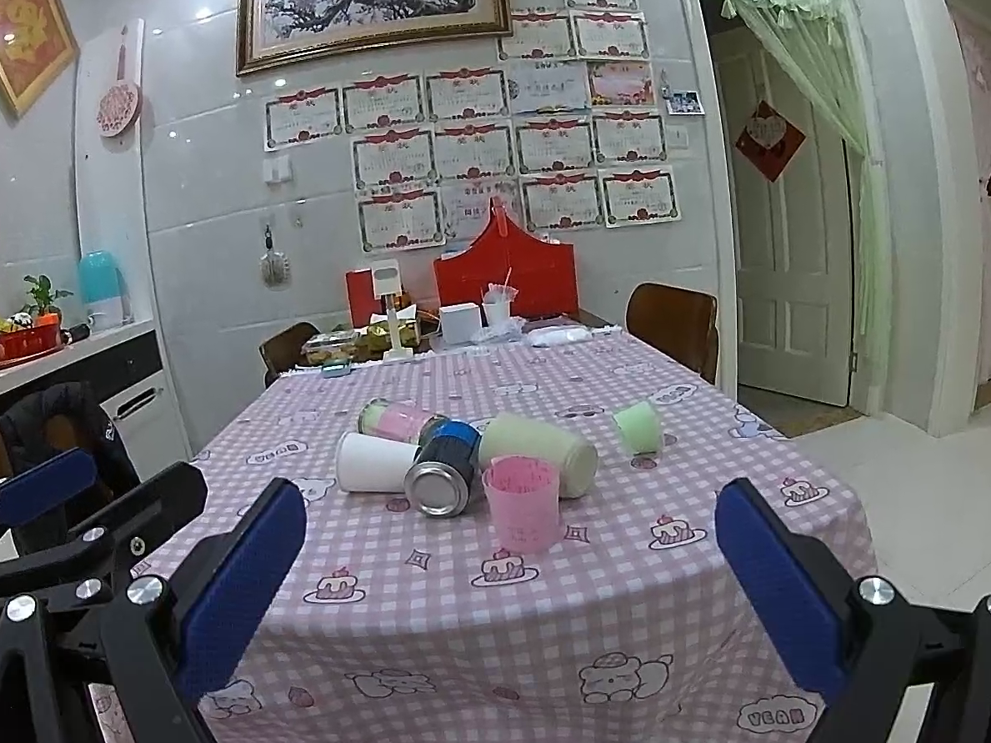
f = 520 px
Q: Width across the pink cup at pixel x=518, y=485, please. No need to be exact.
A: Roughly 6 centimeters.
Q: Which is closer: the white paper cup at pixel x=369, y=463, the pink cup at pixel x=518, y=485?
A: The pink cup is the nearer one.
